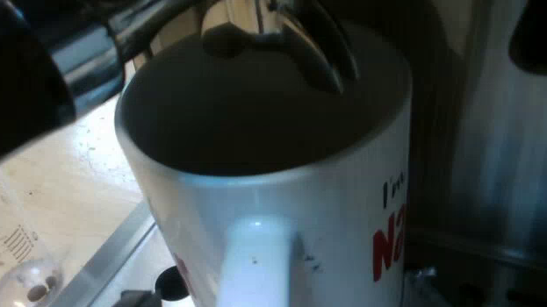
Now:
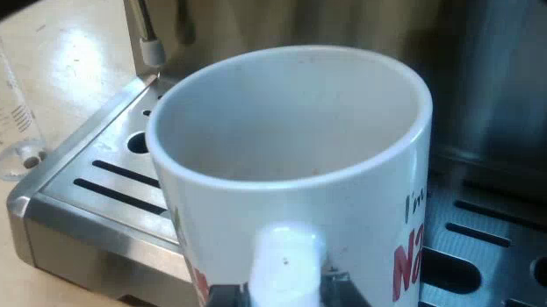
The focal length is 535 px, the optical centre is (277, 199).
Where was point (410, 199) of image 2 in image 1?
moved
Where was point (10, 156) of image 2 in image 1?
[12, 285]
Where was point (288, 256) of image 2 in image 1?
moved
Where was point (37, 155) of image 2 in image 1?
[44, 282]
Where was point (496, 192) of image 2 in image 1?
out of view
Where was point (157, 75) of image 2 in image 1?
hidden
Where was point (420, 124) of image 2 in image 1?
moved
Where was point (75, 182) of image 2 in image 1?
out of view
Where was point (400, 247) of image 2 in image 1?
moved
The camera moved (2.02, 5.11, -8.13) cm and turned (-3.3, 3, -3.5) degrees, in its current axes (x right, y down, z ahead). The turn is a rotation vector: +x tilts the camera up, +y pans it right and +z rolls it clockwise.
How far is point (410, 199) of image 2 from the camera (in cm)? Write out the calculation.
Match in image 1: it moved, so can't triangulate
Depth by eye ≈ 16.4 cm
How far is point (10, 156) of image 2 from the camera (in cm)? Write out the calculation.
Match in image 1: (12, 285)
Lens distortion: small
Corrected for the turn = (12, 285) rotated by (3.3, -3, 3.5) degrees = (-26, 238)
Shift in y = 238 − 156 = 82 px
Pixels from centre = 238 − 199 = 39 px
Depth = (focal length × move down − pixels from centre × move ahead) / shift = (535 × 5.11 − 39 × (-8.13)) / 82 = (2733.85 − (-317.07)) / 82 = 3050.92 / 82 = 37.2 cm
